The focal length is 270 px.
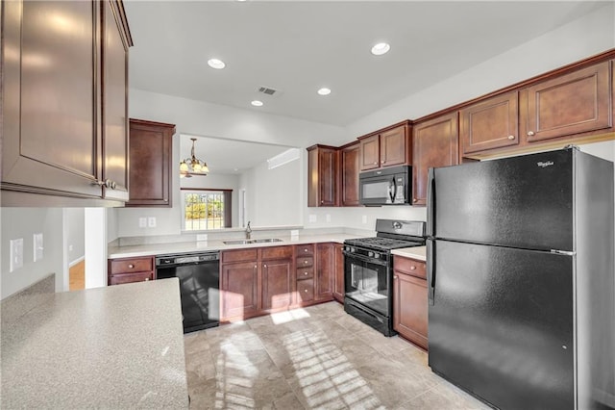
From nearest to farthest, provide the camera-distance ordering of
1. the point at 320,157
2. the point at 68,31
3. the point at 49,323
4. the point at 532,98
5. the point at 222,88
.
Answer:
the point at 68,31 → the point at 49,323 → the point at 532,98 → the point at 222,88 → the point at 320,157

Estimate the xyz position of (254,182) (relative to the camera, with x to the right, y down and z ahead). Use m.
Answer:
(-1.26, -0.53, 6.41)

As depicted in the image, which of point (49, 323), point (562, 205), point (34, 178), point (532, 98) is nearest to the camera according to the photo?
point (34, 178)

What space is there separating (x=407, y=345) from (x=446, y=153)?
1895 mm

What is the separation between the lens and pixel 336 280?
3.69 m

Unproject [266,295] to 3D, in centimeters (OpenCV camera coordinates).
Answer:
(-50, 111, 332)

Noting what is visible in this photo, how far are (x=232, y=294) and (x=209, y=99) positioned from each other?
2.43m

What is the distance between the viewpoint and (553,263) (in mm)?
1510

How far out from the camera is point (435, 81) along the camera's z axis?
303 centimetres

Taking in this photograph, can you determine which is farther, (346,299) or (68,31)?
(346,299)

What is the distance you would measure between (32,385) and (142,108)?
3228 millimetres

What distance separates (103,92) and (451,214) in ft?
7.08

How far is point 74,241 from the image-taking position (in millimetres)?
4473

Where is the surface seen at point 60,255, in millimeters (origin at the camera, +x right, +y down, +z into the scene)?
(-1444, 294, 1585)

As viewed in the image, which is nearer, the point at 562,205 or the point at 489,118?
the point at 562,205

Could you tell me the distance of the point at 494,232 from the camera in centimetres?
177

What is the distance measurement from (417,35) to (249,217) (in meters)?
5.01

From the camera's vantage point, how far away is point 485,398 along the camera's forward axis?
182 centimetres

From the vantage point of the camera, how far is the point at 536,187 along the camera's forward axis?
1.58 metres

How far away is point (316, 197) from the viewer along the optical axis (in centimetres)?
407

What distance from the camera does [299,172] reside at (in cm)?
450

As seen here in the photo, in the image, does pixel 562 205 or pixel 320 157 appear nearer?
pixel 562 205

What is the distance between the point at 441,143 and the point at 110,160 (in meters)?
2.69
